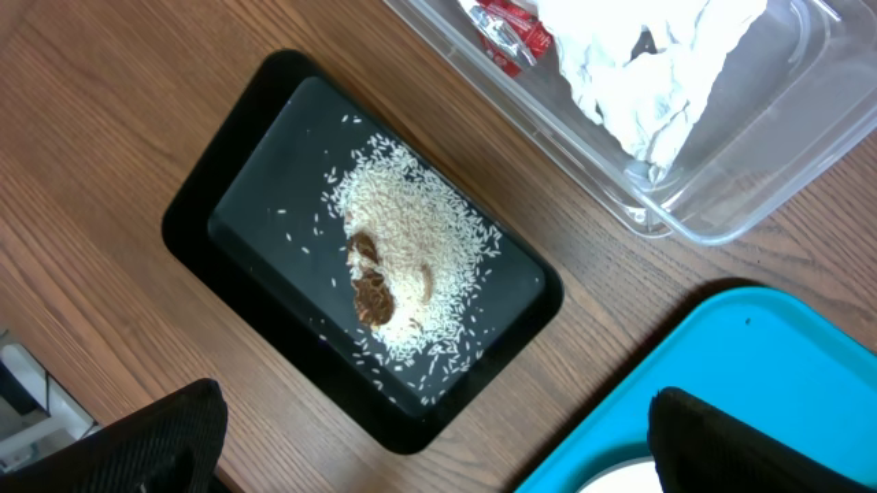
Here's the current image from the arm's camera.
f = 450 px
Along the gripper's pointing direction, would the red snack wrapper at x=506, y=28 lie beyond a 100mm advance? Yes.
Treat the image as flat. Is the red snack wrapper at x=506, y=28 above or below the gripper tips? The red snack wrapper at x=506, y=28 appears above the gripper tips in the image.
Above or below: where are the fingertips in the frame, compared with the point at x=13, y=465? The fingertips appear above the point at x=13, y=465 in the frame.
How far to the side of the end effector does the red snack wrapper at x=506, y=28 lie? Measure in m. Just about 0.040m to the right.
